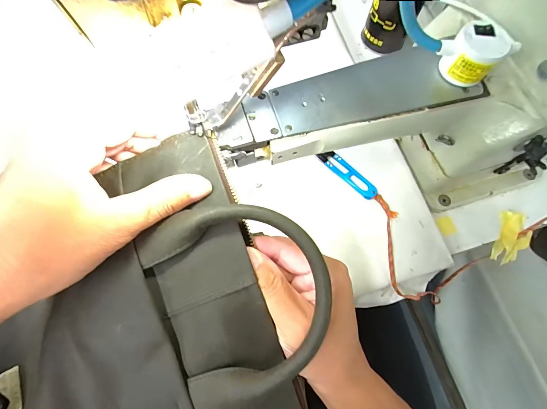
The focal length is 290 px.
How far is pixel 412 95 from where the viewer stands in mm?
235

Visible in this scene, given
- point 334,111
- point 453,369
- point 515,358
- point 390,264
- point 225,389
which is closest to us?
point 225,389

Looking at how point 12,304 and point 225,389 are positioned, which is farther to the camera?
point 225,389

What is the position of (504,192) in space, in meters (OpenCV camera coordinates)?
(0.294, -0.015, 0.373)

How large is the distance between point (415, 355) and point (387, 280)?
0.21m

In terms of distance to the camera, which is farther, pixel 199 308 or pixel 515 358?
pixel 515 358

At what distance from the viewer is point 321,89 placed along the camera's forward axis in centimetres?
23.2

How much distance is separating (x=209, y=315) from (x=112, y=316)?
0.06 metres

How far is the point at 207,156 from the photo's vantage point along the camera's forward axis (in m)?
0.21

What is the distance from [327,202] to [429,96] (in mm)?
150

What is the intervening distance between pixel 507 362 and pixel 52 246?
0.73 m

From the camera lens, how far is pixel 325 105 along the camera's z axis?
22.8 cm

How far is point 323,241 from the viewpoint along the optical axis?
12.82 inches

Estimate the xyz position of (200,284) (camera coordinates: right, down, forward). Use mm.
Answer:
(-48, 52, 193)

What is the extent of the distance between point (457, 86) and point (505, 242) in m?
0.23

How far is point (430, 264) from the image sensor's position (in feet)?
1.06

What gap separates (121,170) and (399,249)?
0.29 m

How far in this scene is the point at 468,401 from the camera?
2.280 feet

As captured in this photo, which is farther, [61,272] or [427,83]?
[427,83]

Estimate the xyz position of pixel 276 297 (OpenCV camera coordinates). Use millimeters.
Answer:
(2, 61, 191)

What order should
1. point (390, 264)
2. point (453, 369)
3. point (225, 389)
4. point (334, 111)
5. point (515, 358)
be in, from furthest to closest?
point (453, 369) → point (515, 358) → point (390, 264) → point (334, 111) → point (225, 389)

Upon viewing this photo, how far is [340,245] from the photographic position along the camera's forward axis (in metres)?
0.32

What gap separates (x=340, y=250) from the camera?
32.1 centimetres
